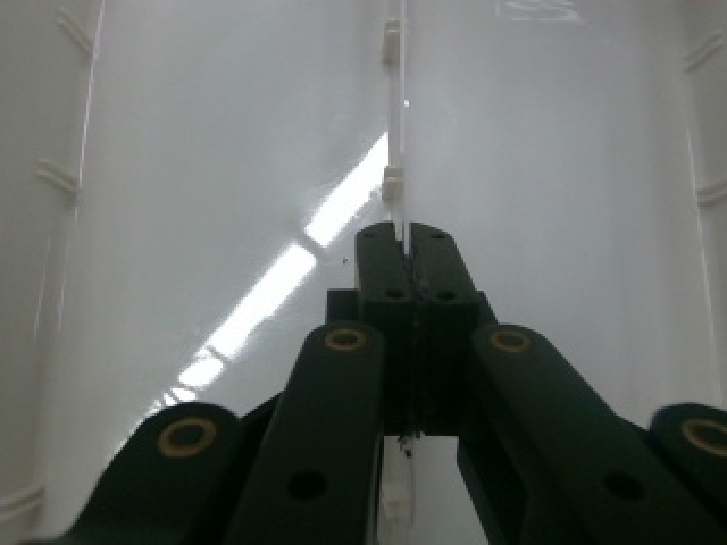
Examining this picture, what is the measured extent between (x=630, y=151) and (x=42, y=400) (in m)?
0.168

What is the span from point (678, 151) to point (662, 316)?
0.158ft

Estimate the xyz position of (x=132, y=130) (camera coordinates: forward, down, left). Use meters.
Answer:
(0.136, -0.039, 0.064)

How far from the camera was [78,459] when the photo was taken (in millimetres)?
118

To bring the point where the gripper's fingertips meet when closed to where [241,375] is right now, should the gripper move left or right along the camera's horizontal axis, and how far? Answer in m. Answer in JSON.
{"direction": "left", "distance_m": 0.039}

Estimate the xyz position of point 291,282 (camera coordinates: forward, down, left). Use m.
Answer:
(0.135, 0.003, 0.020)

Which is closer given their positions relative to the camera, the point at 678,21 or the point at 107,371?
the point at 107,371

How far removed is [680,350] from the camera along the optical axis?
0.451ft

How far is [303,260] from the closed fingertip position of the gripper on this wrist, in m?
0.036

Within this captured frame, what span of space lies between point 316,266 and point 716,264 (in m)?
0.112

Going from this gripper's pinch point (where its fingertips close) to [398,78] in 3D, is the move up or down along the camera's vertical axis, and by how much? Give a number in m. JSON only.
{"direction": "up", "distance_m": 0.050}

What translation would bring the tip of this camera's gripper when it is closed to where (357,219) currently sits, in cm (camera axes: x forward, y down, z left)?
(2.9, -1.0, 0.7)

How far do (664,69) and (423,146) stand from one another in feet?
0.244

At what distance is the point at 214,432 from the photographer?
0.060m

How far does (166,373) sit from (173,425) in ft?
0.238

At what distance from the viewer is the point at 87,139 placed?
0.133 meters

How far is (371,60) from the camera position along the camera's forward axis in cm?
13.9

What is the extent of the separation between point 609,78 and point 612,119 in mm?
12

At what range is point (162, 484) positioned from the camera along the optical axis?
53mm

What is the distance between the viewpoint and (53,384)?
0.119m

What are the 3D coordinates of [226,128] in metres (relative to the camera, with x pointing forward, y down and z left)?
(0.137, -0.040, 0.038)

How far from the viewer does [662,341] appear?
0.451 ft

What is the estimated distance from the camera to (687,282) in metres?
0.139
